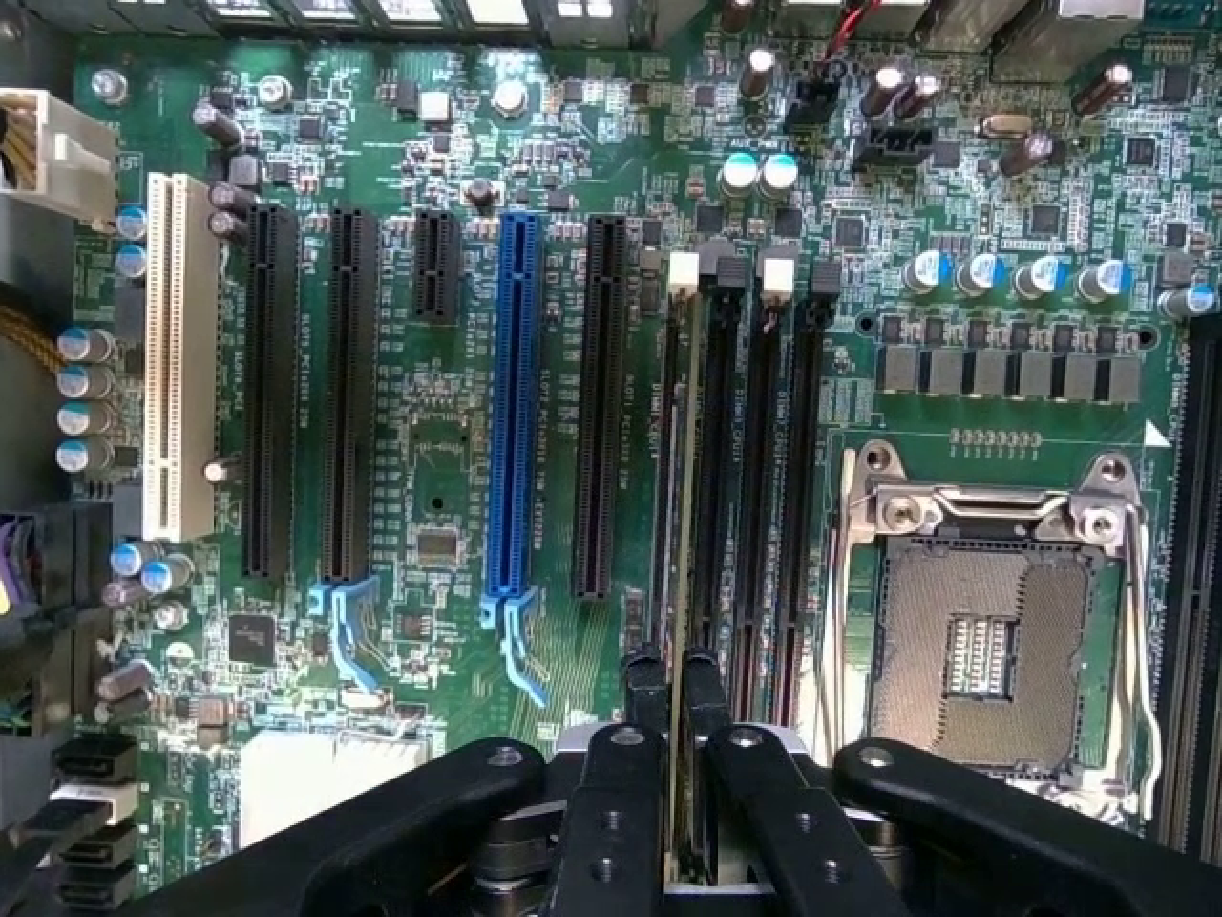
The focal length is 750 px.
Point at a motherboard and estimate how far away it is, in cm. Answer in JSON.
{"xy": [757, 339], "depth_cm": 17.8}
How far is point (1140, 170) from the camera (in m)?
0.176
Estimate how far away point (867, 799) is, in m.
0.098
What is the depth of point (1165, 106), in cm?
17.5
